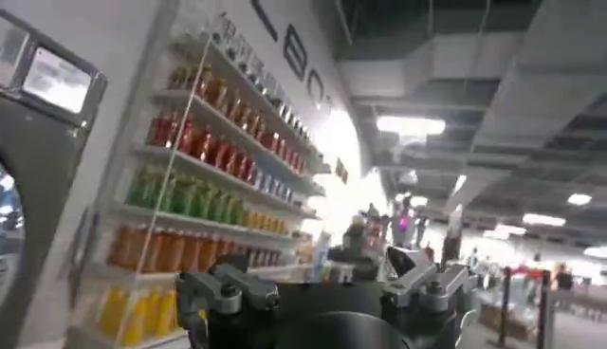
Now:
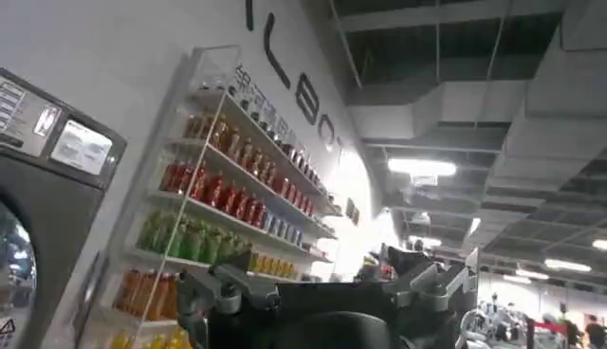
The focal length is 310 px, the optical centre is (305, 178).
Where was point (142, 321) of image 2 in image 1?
[137, 274]
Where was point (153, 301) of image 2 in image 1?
[147, 255]
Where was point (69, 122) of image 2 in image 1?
[40, 50]
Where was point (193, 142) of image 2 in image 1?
[178, 94]
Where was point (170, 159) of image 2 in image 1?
[154, 112]
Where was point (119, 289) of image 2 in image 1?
[111, 244]
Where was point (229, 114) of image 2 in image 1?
[214, 63]
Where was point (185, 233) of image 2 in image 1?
[175, 189]
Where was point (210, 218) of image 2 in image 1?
[199, 173]
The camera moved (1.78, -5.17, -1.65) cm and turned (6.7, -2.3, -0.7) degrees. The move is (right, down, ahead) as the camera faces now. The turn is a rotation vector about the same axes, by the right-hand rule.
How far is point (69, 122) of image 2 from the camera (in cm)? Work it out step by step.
Match in image 1: (40, 50)
Lens distortion: small
With the camera's turn undone = (40, 50) rotated by (-6.7, 2.3, 0.7) degrees = (72, 91)
Parallax in y = 91 - 122 = -31 px
Pixels from centre = 91 - 178 = -87 px
Depth = (focal length × move down - pixels from centre × move ahead) / parallax = (310 × (-5.17) - (-87) × (-1.65)) / (-31) = (-1602.7 - 143.55) / (-31) = -1746.25 / (-31) = 56.3 cm
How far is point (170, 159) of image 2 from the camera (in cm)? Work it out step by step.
Match in image 1: (154, 112)
Lens distortion: small
With the camera's turn undone = (154, 112) rotated by (-6.7, 2.3, 0.7) degrees = (172, 148)
Parallax in y = 148 - 159 = -11 px
Pixels from centre = 148 - 178 = -30 px
Depth = (focal length × move down - pixels from centre × move ahead) / parallax = (310 × (-5.17) - (-30) × (-1.65)) / (-11) = (-1602.7 - 49.5) / (-11) = -1652.2 / (-11) = 150.2 cm
